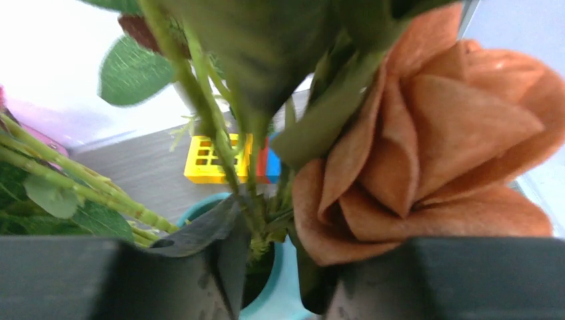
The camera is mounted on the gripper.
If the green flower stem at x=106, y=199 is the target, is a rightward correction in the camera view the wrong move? yes
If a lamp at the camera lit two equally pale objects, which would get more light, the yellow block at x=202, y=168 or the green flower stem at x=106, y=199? the green flower stem
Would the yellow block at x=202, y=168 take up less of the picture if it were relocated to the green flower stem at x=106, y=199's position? no
